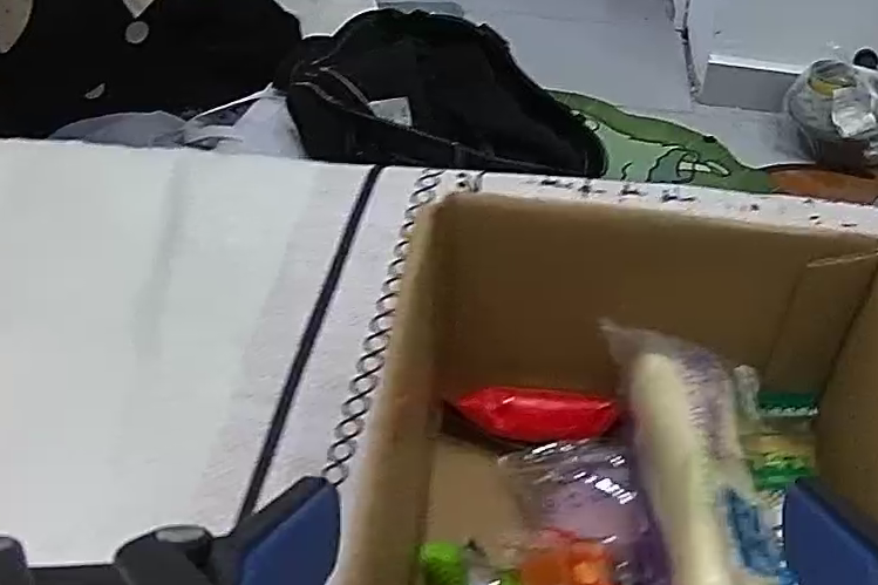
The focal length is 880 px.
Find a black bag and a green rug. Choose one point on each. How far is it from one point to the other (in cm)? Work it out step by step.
Black bag: pixel (413, 90), depth ≈ 95.9 cm
Green rug: pixel (647, 148), depth ≈ 129.6 cm
Gap across the image ≈ 29.6 cm
Depth gap = 129.6 - 95.9 = 33.7 cm
Total distance = √(gap across the image² + depth gap²) = √(29.6² + 33.7²) = 44.9 cm
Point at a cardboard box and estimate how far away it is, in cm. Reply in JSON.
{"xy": [511, 286], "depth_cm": 28.8}
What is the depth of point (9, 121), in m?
1.087
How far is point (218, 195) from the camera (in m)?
0.417
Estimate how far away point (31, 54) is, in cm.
106.0
